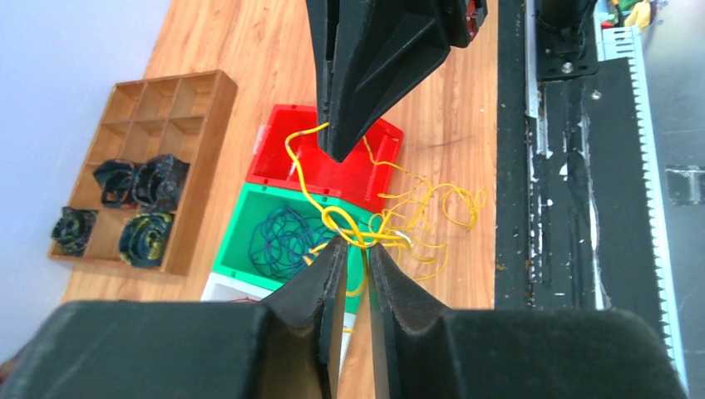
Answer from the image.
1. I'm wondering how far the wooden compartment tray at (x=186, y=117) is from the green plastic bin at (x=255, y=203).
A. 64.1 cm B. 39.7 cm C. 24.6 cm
C. 24.6 cm
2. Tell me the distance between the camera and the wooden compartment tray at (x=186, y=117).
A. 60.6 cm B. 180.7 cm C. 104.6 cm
A. 60.6 cm
